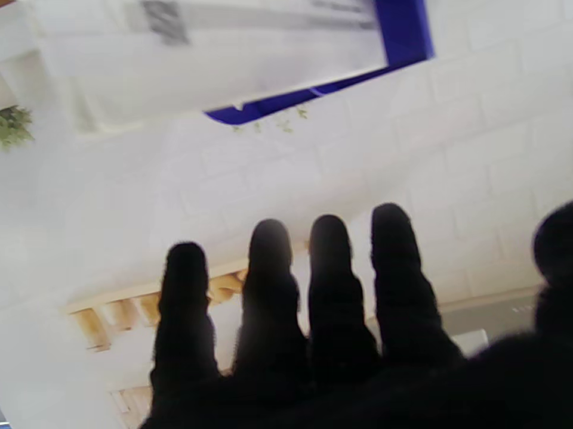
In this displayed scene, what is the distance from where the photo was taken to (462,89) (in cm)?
44.3

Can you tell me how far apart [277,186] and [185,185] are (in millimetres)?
142

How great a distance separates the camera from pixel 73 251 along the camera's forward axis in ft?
1.802

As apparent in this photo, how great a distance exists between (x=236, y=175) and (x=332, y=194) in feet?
0.502

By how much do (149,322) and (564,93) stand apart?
0.735 m

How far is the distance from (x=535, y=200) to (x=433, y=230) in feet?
0.474

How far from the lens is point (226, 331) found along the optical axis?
60.9 centimetres

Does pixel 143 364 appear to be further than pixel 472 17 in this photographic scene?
Yes

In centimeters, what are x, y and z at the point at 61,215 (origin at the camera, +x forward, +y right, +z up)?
(51.9, -35.9, -0.1)

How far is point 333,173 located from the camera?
19.83 inches

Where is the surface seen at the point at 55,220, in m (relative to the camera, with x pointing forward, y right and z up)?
(0.525, -0.372, -0.009)

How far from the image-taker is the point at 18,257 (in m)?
0.550

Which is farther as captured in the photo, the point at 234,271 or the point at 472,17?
the point at 234,271

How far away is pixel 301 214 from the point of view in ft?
1.727

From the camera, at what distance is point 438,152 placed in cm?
47.6

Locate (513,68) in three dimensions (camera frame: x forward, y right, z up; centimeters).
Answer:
(41.9, 29.7, 19.2)

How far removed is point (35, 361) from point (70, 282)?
20.1cm

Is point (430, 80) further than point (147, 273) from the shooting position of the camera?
No

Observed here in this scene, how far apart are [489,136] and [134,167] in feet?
1.689

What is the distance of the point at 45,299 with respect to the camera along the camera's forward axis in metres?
0.580

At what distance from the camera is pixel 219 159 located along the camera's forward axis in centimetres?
48.9
